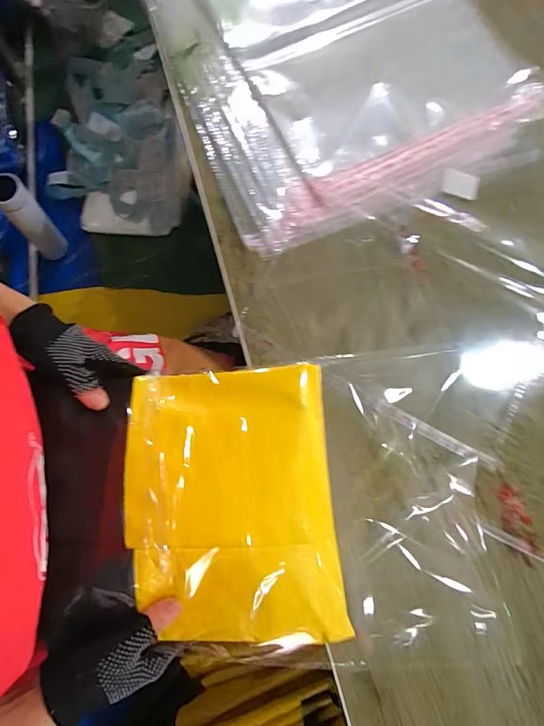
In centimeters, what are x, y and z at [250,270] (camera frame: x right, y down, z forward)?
(-2.8, -10.4, 44.7)

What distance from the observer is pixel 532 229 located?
49.4 cm

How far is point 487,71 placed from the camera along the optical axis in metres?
0.527

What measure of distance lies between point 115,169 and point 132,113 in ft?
0.508

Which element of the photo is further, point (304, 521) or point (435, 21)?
point (435, 21)

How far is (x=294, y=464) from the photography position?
34.6 centimetres

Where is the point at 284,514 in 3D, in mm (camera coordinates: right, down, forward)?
(8, 128, 333)

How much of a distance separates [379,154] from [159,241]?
0.599 metres

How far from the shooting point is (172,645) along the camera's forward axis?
329 mm

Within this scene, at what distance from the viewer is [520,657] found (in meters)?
0.384

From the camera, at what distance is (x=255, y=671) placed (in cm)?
65.9

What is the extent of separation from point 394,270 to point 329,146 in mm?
173

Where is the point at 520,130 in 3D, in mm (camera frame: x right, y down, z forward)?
(295, -281, 516)

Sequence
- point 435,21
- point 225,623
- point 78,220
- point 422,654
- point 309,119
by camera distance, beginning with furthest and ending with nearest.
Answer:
point 78,220 → point 435,21 → point 309,119 → point 422,654 → point 225,623

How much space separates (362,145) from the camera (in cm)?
49.4

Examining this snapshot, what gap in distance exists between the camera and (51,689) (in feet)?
0.917

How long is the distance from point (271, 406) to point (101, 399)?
0.152 metres

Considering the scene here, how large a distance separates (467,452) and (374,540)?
13.2cm

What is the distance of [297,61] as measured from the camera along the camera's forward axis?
50.9 cm

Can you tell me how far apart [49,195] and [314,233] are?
0.806 meters

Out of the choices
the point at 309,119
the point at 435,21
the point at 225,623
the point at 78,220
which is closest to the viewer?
the point at 225,623

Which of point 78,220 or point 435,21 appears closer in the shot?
point 435,21

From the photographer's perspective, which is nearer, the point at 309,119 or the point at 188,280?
the point at 309,119
